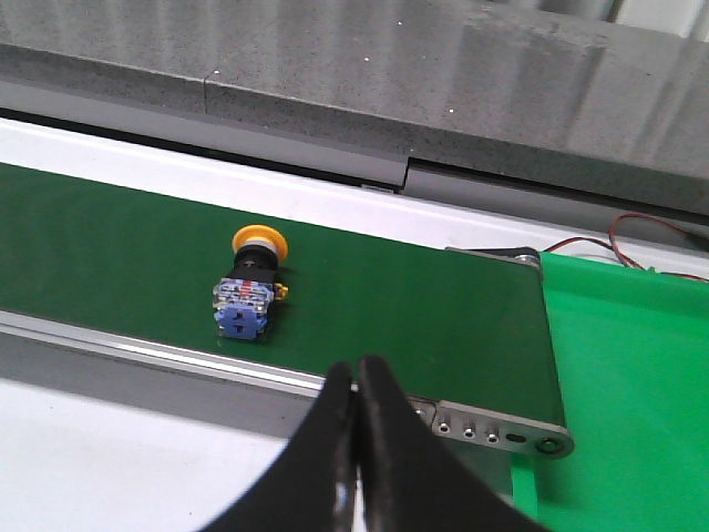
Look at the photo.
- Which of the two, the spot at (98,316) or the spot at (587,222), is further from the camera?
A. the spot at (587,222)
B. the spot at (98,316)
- A
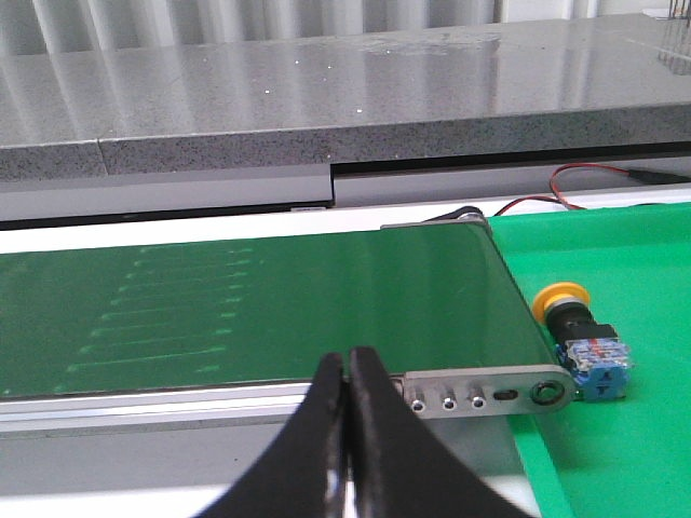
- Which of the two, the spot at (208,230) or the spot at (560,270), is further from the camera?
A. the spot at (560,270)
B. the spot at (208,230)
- B
